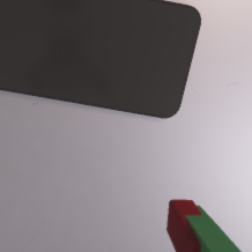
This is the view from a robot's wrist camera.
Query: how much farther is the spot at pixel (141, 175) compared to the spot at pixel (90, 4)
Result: The spot at pixel (141, 175) is more remote from the camera than the spot at pixel (90, 4) by 4.2 cm.
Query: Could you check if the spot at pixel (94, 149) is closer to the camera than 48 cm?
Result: yes
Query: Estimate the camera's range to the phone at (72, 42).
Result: In this image, the depth of the phone at (72, 42) is roughly 25.1 cm.
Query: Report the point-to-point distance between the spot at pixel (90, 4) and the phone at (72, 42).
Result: The 3D distance between the spot at pixel (90, 4) and the phone at (72, 42) comes to 2.6 cm.
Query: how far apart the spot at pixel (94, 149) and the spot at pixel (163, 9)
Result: The distance of the spot at pixel (94, 149) from the spot at pixel (163, 9) is about 10.5 cm.
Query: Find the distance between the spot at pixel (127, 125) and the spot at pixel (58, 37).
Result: Between the spot at pixel (127, 125) and the spot at pixel (58, 37), the distance is 7.8 cm.
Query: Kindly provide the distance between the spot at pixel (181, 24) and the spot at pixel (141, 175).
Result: The 3D distance between the spot at pixel (181, 24) and the spot at pixel (141, 175) comes to 10.8 cm.
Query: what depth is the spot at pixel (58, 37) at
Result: The spot at pixel (58, 37) has a depth from the camera of 24.9 cm.
